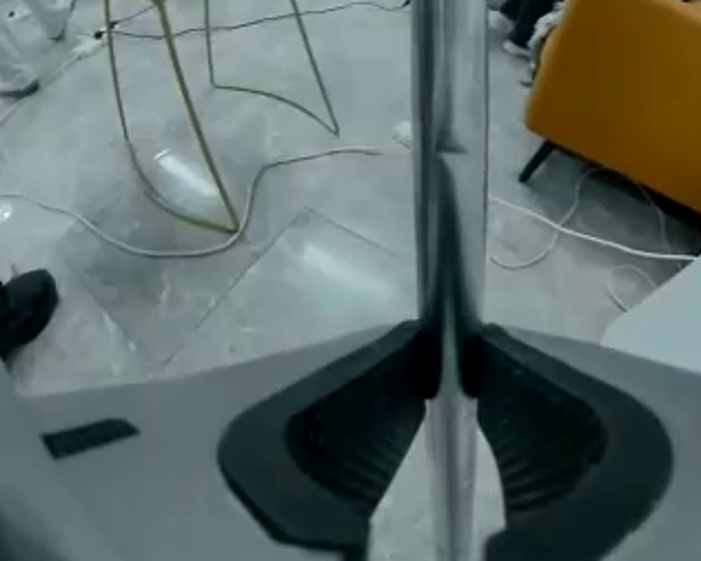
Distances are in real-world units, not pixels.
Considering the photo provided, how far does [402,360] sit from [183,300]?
0.63 m

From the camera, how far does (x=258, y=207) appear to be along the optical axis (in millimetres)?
743

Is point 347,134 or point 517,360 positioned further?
point 347,134

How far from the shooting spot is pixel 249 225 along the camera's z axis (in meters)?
0.72

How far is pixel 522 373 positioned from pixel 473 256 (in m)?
0.04

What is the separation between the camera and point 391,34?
1173mm

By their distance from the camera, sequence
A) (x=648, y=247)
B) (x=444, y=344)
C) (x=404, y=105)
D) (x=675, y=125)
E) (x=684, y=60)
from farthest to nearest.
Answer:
(x=404, y=105), (x=648, y=247), (x=675, y=125), (x=684, y=60), (x=444, y=344)

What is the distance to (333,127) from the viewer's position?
0.87 meters

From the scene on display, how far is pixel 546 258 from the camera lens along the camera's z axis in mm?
678

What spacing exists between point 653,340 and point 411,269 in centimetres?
44.5

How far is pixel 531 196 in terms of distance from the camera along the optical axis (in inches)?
29.76

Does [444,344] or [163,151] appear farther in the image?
[163,151]

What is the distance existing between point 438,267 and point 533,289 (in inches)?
25.59

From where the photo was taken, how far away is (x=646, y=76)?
1.266ft

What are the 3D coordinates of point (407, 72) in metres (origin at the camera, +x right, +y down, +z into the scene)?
(0.171, -0.728, 1.021)

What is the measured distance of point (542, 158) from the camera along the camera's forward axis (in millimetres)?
701

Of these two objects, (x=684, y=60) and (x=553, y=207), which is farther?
(x=553, y=207)

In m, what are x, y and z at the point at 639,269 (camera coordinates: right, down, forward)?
(0.697, 0.027, 0.650)

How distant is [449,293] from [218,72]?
1.22 meters

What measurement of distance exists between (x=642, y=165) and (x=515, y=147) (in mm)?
383

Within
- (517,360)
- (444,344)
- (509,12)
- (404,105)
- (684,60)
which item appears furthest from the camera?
(509,12)

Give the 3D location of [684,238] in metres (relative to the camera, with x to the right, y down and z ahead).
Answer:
(0.943, -0.041, 0.675)

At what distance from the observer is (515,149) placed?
0.84 meters
